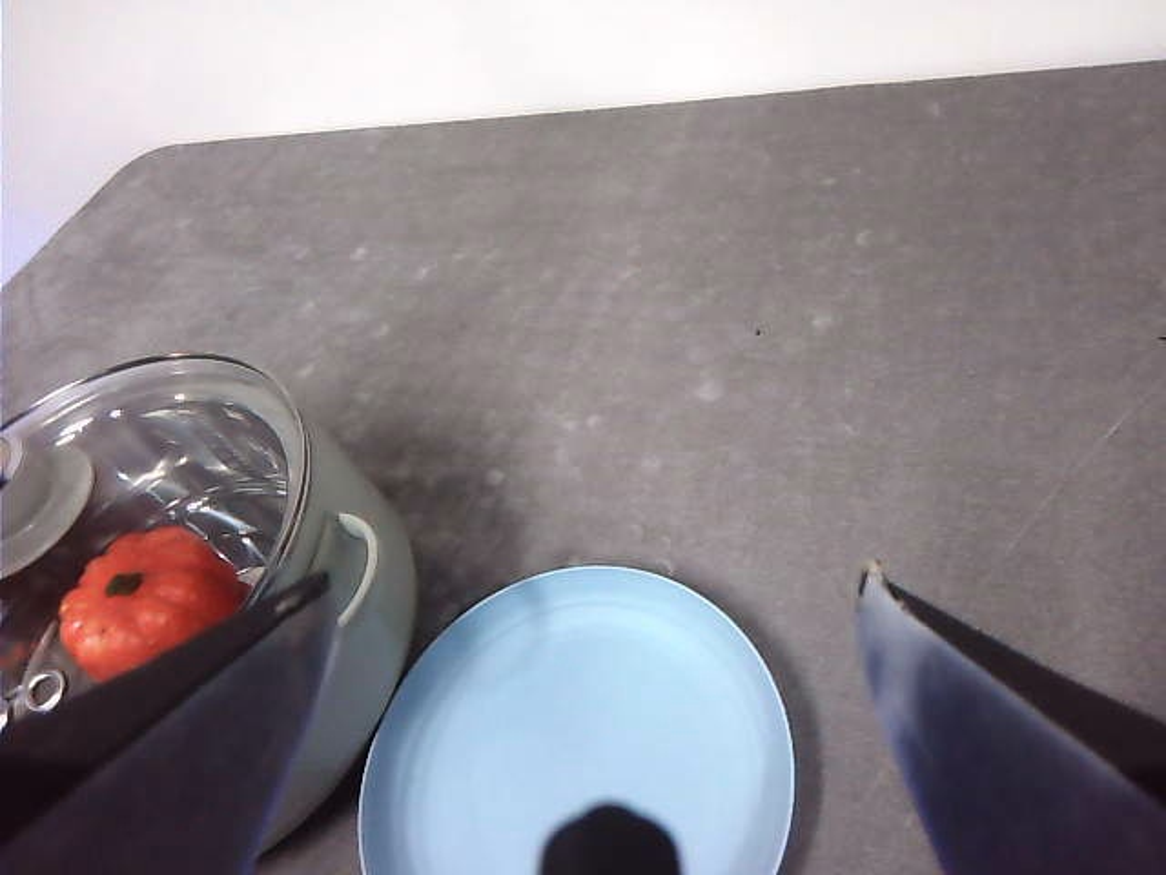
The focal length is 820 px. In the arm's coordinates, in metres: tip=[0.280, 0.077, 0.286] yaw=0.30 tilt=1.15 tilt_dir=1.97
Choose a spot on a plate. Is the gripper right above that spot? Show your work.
Plate: at (574, 731)
Going straight down, the gripper lands: below the image
Gap right in the image ~ -0.065 m
Gap up in the image ~ 0.100 m
Image right, in the arm's axes = (cos(yaw), sin(yaw)) = (cos(0.30), sin(0.30)) = (0.955, 0.296)
Image up, in the arm's axes = (-sin(yaw), cos(yaw)) = (-0.296, 0.955)
Move = gap right * image right + gap up * image up = -0.065 * (0.955, 0.296) + 0.100 * (-0.296, 0.955) = (-0.092, 0.076) m
Goal = tip + move = (0.280, 0.077) + (-0.092, 0.076) = (0.188, 0.153) m
Distance to move = sqrt((-0.092)**2 + 0.076**2) = 0.119 m
Lined up (within 0.02 m)? 0.119 >= 0.02, so no
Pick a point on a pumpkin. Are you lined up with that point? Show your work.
Pumpkin: at (146, 593)
Going straight down, the gripper lands: below the image
Gap right in the image ~ -0.253 m
Gap up in the image ~ 0.143 m
Image right, in the arm's axes = (cos(yaw), sin(yaw)) = (cos(0.30), sin(0.30)) = (0.955, 0.296)
Image up, in the arm's axes = (-sin(yaw), cos(yaw)) = (-0.296, 0.955)
Move = gap right * image right + gap up * image up = -0.253 * (0.955, 0.296) + 0.143 * (-0.296, 0.955) = (-0.284, 0.062) m
Goal = tip + move = (0.280, 0.077) + (-0.284, 0.062) = (-0.004, 0.139) m
Distance to move = sqrt((-0.284)**2 + 0.062**2) = 0.291 m
Lined up (within 0.02 m)? 0.291 >= 0.02, so no
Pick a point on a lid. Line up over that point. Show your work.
Lid: at (181, 438)
Going straight down, the gripper lands: below the image
Gap right in the image ~ -0.267 m
Gap up in the image ~ 0.237 m
Image right, in the arm's axes = (cos(yaw), sin(yaw)) = (cos(0.30), sin(0.30)) = (0.955, 0.296)
Image up, in the arm's axes = (-sin(yaw), cos(yaw)) = (-0.296, 0.955)
Move = gap right * image right + gap up * image up = -0.267 * (0.955, 0.296) + 0.237 * (-0.296, 0.955) = (-0.325, 0.147) m
Goal = tip + move = (0.280, 0.077) + (-0.325, 0.147) = (-0.045, 0.224) m
Distance to move = sqrt((-0.325)**2 + 0.147**2) = 0.357 m
Lined up to begin with (within 0.02 m)? 0.357 >= 0.02, so no
